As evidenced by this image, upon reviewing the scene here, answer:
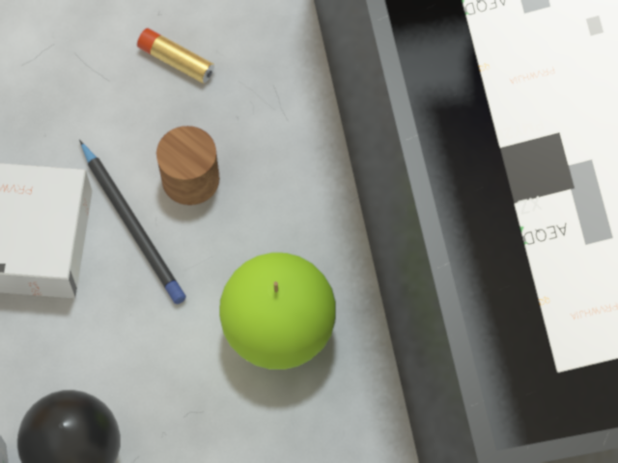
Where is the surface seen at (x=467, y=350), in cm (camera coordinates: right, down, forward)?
(7.0, 5.2, 71.4)

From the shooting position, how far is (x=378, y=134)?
2.743 feet

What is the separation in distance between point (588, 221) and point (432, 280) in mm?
105

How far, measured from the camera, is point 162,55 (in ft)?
3.339

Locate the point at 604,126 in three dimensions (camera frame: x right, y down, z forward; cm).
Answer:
(14.6, -5.2, 80.3)

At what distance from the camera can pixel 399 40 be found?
1.030 m

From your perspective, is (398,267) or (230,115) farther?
(230,115)

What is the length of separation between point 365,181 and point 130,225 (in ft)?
0.481

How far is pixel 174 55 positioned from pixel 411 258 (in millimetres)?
289

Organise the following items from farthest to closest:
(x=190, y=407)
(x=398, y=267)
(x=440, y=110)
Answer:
(x=440, y=110)
(x=190, y=407)
(x=398, y=267)

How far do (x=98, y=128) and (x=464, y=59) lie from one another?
0.765ft

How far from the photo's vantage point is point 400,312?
0.878 metres

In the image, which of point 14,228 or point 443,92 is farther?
point 443,92

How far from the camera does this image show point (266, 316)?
2.933 ft

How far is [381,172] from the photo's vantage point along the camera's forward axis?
2.783ft

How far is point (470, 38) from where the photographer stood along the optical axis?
103.0 centimetres

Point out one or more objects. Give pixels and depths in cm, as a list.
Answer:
- cylinder (188,165): 95.8 cm
- pen (134,226): 97.3 cm

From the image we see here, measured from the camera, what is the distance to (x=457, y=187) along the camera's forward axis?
0.987 meters
